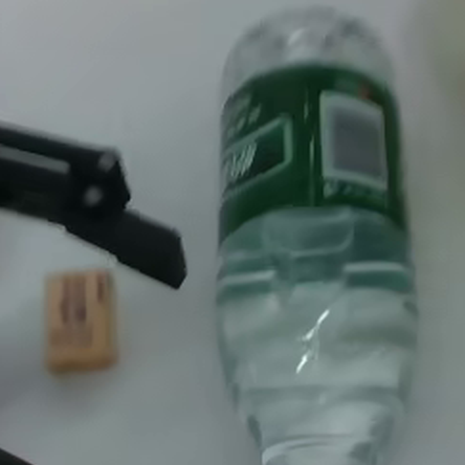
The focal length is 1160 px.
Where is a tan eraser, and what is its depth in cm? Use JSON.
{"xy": [81, 320], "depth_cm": 38.2}
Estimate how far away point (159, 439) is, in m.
0.37
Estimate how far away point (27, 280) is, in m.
0.40
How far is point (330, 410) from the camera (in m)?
0.32
